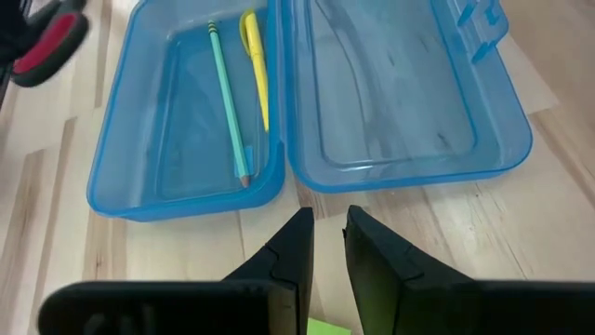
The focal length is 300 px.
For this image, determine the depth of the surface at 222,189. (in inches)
8.7 in.
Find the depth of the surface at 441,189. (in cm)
18.1 cm.
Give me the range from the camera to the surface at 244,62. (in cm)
26.0 cm.
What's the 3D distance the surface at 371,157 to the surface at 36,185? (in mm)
298 mm.
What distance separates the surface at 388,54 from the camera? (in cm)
22.8 cm.
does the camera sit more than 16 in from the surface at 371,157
No.
